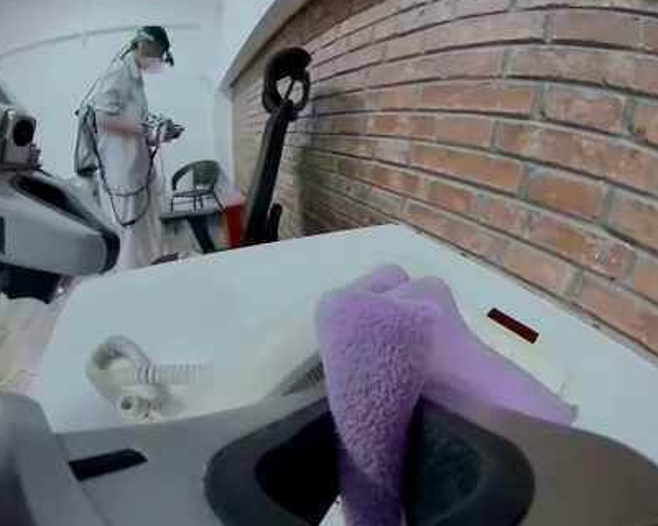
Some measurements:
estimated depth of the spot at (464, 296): 301mm
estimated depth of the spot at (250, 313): 271mm
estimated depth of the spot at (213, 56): 2128mm
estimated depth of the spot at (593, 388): 145mm
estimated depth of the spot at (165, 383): 168mm
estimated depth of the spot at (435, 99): 385mm
